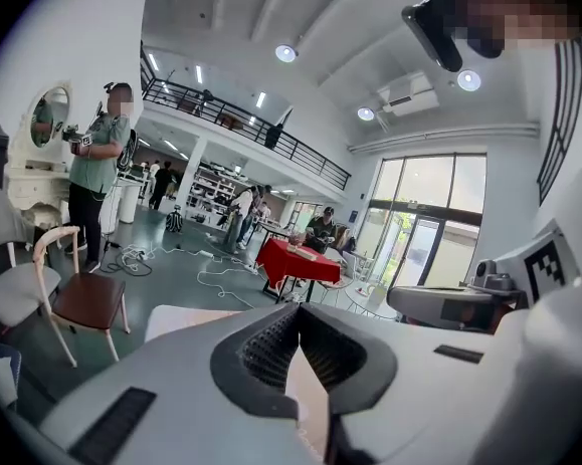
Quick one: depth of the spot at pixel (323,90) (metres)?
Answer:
3.90 m
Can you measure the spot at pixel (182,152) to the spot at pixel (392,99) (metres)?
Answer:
7.82 m
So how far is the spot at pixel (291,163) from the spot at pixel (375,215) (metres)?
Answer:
3.18 m
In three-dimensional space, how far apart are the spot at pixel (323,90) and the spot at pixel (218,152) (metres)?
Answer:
4.21 m
